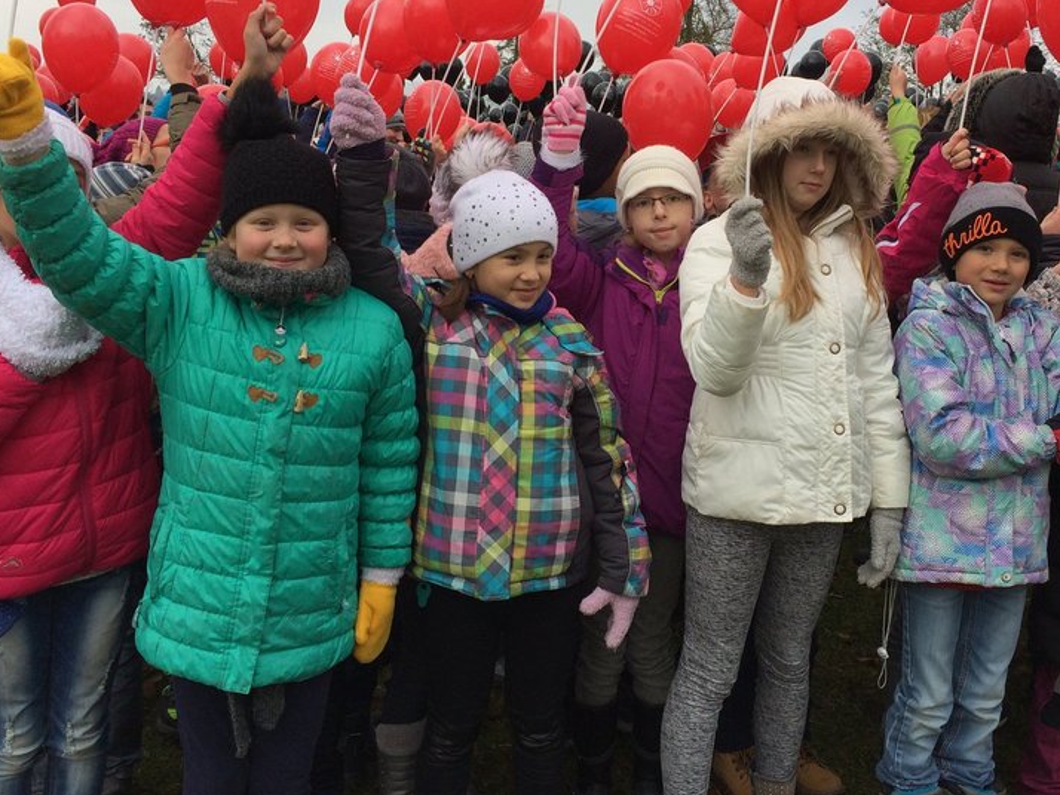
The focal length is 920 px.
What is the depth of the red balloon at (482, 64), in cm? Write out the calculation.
Opposite edges: (482, 42), (482, 86)
Real span ~ 32.5 cm
Span in pixels = 86 - 42 = 44 px
Distance = focal length * real span / span in pixels = 920 * 32.5 / 44 = 679.5 cm
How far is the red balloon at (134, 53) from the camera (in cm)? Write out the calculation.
Opposite edges: (118, 36), (154, 71)
Real span ~ 37.1 cm
Span in pixels = sqrt((154 - 118)**2 + (71 - 36)**2) = 50 px
Distance = focal length * real span / span in pixels = 920 * 37.1 / 50 = 682.6 cm
